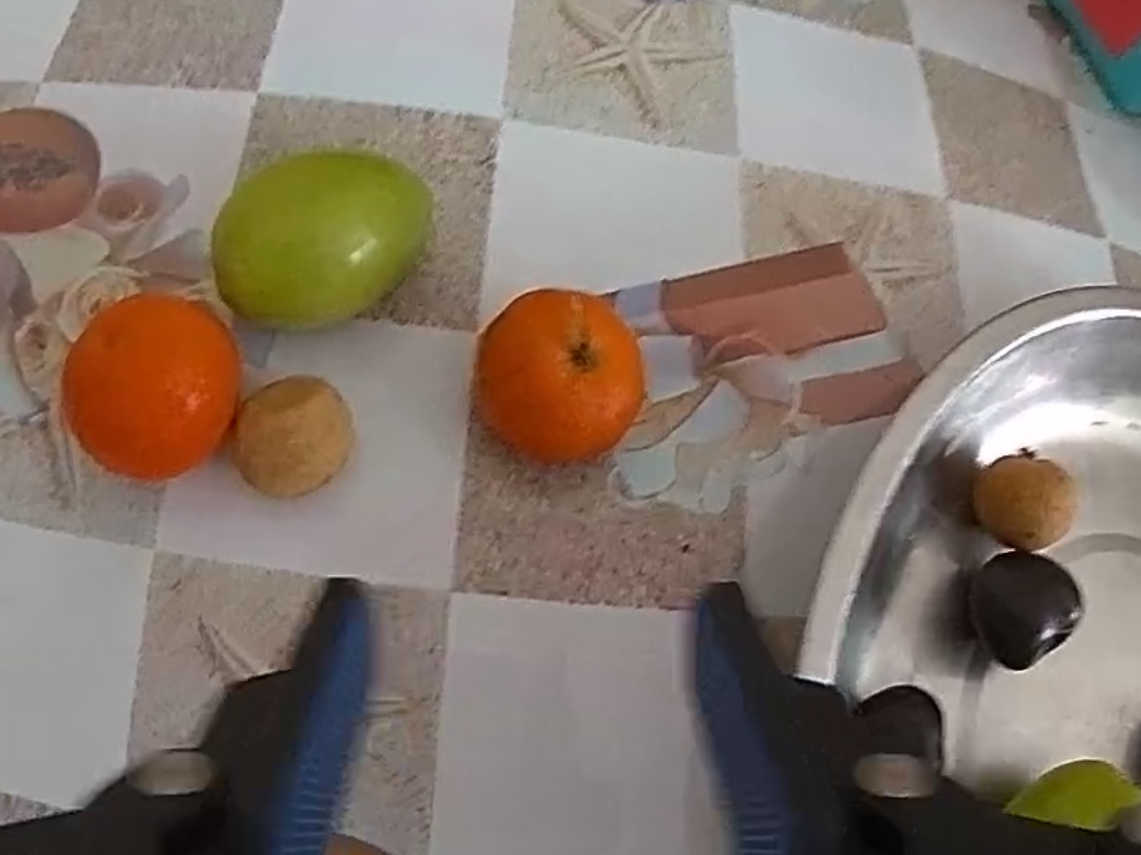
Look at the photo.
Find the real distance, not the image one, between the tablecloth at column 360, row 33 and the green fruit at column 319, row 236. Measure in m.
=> ~0.088 m
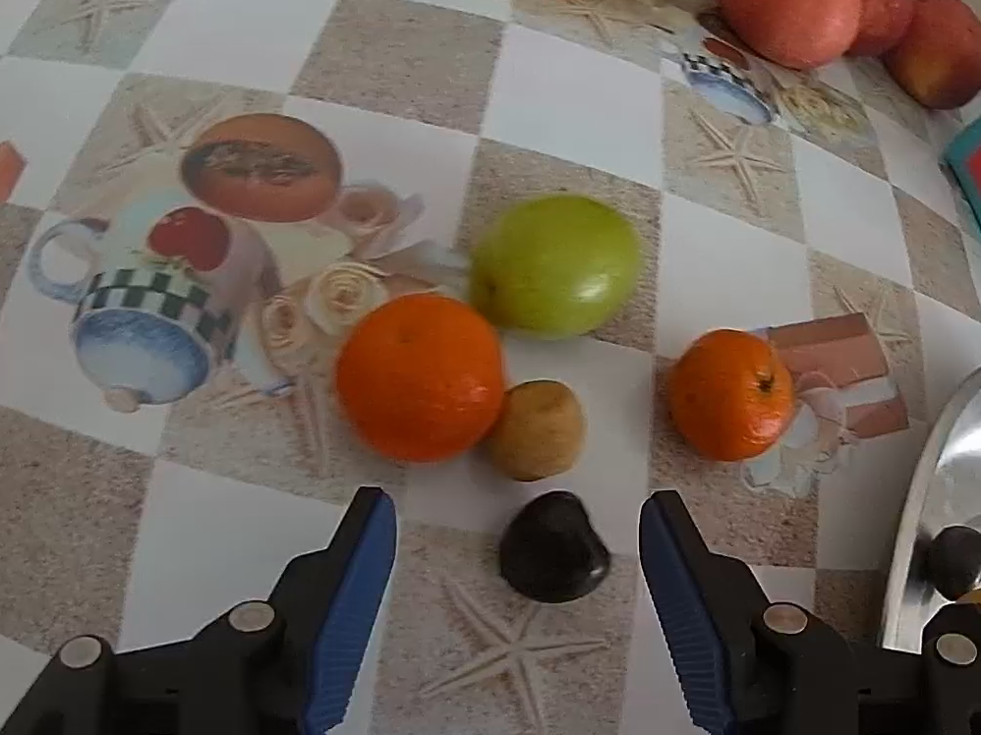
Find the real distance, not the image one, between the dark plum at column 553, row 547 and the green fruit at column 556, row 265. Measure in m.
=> ~0.067 m
